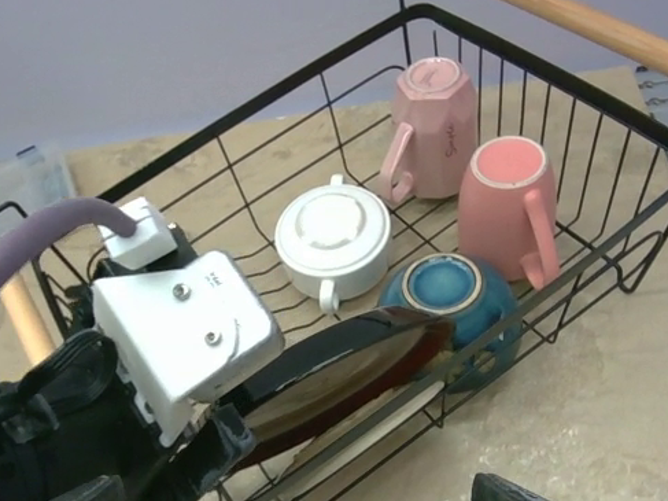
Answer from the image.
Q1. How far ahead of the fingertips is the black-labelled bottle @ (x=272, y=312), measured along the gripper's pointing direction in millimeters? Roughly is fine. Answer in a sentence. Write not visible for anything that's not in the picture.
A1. not visible

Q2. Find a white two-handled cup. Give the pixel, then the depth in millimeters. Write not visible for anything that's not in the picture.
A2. (x=332, y=236), 528 mm

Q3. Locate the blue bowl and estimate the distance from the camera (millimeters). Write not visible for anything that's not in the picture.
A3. (x=453, y=293), 453 mm

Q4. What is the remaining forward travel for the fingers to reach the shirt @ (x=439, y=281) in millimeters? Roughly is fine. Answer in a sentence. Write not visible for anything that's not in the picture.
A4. not visible

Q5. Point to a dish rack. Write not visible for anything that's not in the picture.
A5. (x=616, y=37)

